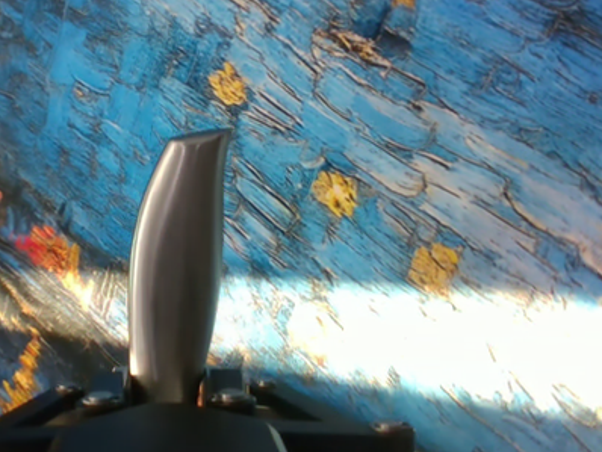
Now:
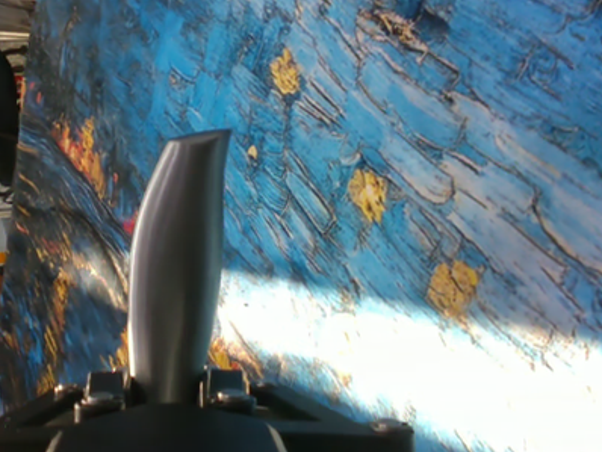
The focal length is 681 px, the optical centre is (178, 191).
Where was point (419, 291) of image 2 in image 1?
[399, 272]
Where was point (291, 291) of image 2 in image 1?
[250, 287]
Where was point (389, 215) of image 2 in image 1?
[362, 210]
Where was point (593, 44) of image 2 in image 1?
[551, 62]
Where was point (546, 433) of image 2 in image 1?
[528, 372]
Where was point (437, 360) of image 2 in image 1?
[419, 329]
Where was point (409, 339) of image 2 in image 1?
[388, 315]
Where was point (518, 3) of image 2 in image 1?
[479, 27]
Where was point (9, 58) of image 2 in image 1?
out of view
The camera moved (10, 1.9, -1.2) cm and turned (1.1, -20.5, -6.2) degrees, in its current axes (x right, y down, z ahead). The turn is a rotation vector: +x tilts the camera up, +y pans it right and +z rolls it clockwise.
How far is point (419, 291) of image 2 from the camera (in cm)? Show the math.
In image 1: (399, 272)
Lens distortion: small
Without the rotation = (399, 272) rotated by (-1.1, 20.5, 6.2) degrees = (706, 348)
Parallax in x = 706 - 419 = 287 px
Pixels from centre = 706 - 178 = 528 px
Depth = (focal length × move right - pixels from centre × move ahead) / parallax = (681 × 10 - 528 × (-1.2)) / 287 = (6810 - (-633.6)) / 287 = 7443.6 / 287 = 25.9 cm
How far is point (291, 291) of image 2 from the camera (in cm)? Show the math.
In image 1: (250, 287)
Lens distortion: small
Without the rotation = (250, 287) rotated by (-1.1, 20.5, 6.2) degrees = (505, 334)
Parallax in x = 505 - 291 = 214 px
Pixels from centre = 505 - 178 = 327 px
Depth = (focal length × move right - pixels from centre × move ahead) / parallax = (681 × 10 - 327 × (-1.2)) / 214 = (6810 - (-392.4)) / 214 = 7202.4 / 214 = 33.7 cm
